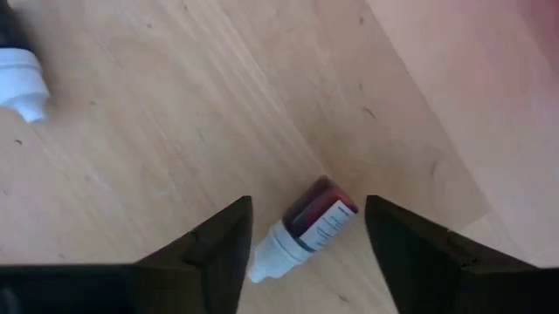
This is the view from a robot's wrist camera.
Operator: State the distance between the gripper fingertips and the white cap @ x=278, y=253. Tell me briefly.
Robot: The white cap @ x=278, y=253 is located 21 millimetres from the end effector's fingertips.
